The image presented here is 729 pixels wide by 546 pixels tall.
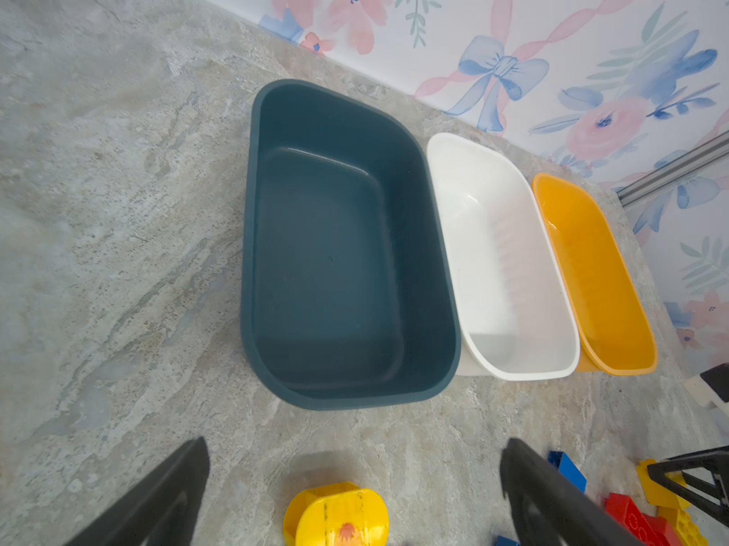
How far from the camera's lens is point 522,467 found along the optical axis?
0.270ft

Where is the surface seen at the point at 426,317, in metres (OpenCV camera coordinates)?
(0.053, 0.037, 0.268)

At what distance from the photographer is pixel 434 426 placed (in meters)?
0.278

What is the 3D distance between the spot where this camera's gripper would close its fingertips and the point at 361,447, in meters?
0.167

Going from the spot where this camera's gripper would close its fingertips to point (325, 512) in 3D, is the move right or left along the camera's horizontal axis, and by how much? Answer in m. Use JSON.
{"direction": "left", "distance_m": 0.020}

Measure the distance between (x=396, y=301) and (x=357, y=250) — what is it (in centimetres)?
6.0

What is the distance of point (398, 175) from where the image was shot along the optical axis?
0.324m

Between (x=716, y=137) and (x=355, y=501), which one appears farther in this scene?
(x=716, y=137)

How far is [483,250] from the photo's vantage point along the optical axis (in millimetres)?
399

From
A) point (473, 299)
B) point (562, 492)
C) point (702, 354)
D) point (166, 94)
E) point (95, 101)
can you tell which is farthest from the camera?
point (702, 354)

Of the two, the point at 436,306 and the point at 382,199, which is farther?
the point at 382,199

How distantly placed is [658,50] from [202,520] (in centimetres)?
75.0

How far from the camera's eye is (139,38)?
10.92 inches

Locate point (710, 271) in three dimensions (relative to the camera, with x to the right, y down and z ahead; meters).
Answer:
(0.679, -0.002, 0.627)

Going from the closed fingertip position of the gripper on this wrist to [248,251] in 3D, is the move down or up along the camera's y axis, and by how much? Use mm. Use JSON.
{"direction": "up", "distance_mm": 65}

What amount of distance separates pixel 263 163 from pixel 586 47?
1.612ft

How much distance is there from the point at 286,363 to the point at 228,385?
0.043 metres

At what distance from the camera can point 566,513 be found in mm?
66

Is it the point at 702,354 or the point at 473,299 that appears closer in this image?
the point at 473,299

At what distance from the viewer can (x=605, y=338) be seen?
0.432m

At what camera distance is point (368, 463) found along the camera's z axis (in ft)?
0.785

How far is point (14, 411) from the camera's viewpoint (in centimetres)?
15.9

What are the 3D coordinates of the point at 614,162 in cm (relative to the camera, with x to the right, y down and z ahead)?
(52.3, -21.7, 66.5)

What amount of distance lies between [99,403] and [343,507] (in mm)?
160

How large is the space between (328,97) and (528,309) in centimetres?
30.2

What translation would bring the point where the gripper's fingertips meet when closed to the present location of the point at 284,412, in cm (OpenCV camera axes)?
(-5.5, 4.4, 13.0)

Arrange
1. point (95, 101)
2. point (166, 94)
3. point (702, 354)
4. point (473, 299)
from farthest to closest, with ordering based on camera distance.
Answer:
point (702, 354) > point (473, 299) > point (166, 94) > point (95, 101)
